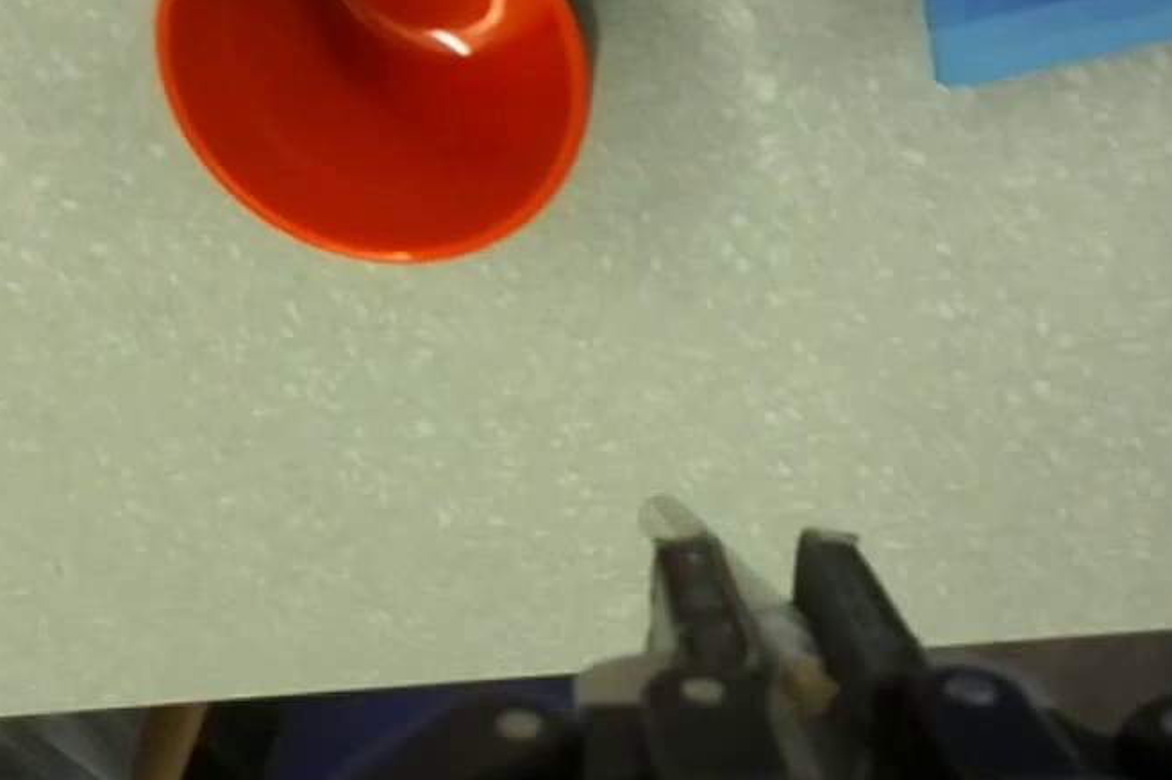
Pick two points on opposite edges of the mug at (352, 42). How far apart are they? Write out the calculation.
True span ≈ 8.8 cm
Opposite edges: (156, 42), (595, 42)
Span in pixels = 595 - 156 = 439 px
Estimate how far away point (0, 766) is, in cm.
151.2
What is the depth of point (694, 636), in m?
0.144
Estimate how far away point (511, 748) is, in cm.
11.6
